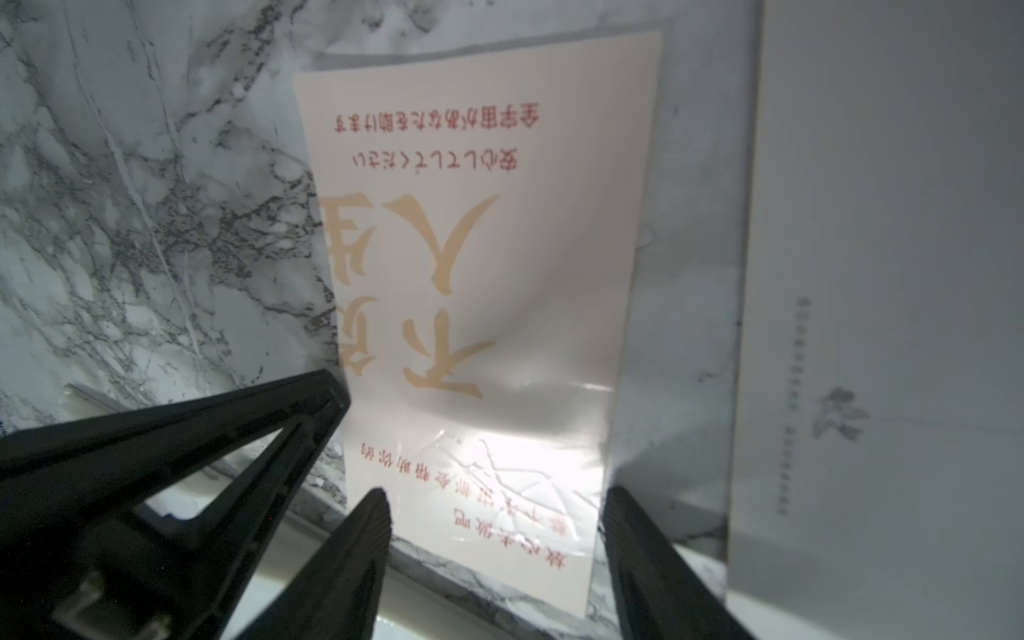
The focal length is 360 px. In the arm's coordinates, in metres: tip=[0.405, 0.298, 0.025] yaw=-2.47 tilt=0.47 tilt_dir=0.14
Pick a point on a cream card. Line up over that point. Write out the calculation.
Cream card: at (481, 158)
Spot straight below the gripper: (523, 474)
Offset right in the image ≈ -0.012 m
Offset up in the image ≈ 0.085 m
Image right, in the arm's axes = (cos(yaw), sin(yaw)) = (cos(-2.47), sin(-2.47)) = (-0.783, -0.622)
Image up, in the arm's axes = (-sin(yaw), cos(yaw)) = (0.622, -0.783)
Move = offset right × image right + offset up × image up = -0.012 × (-0.783, -0.622) + 0.085 × (0.622, -0.783) = (0.062, -0.059) m
Target = tip + move = (0.405, 0.298) + (0.062, -0.059) = (0.467, 0.239) m
Distance to move = √(0.062² + (-0.059)²) = 0.086 m
Lined up before the move (within 0.02 m)? 0.086 ≥ 0.02, so no
